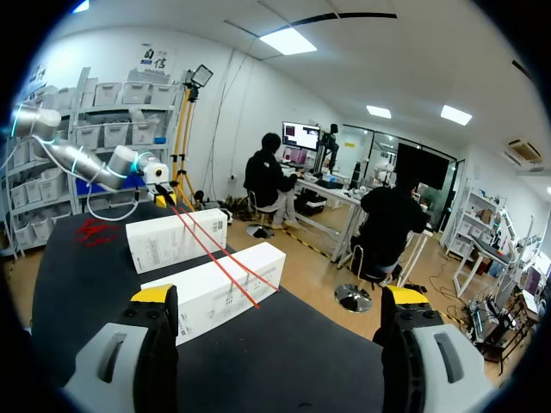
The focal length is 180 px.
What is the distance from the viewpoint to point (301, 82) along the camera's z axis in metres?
3.298

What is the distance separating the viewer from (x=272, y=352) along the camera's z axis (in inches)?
9.78

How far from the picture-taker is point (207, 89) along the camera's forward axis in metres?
2.035

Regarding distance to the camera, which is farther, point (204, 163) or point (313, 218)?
point (313, 218)

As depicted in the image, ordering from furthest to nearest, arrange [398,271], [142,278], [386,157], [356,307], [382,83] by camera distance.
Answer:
[386,157], [382,83], [398,271], [356,307], [142,278]

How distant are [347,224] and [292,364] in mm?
1679

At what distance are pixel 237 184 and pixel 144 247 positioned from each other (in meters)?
2.938

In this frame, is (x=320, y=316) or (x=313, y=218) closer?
(x=320, y=316)

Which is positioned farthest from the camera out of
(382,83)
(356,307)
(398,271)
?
(382,83)

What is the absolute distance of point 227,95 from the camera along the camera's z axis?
2.330 metres

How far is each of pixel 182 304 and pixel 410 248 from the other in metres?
3.620

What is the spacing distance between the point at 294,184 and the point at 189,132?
5.269ft

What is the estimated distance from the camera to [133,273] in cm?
31.9

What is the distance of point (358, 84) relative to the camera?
2.620 metres

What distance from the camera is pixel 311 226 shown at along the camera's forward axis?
2745mm

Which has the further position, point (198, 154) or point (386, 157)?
point (386, 157)

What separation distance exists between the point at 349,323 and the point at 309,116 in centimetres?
439.3

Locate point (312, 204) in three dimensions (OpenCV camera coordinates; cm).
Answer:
(57.8, -10.7, 317.2)

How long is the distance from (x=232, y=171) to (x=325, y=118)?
336.6 centimetres

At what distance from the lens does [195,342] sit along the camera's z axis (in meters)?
0.228

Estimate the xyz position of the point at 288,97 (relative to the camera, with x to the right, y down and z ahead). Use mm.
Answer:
(184, -2395, 3325)

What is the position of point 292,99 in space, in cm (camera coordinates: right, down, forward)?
(26.4, -242.8, 343.7)

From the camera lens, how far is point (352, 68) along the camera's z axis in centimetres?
206.0
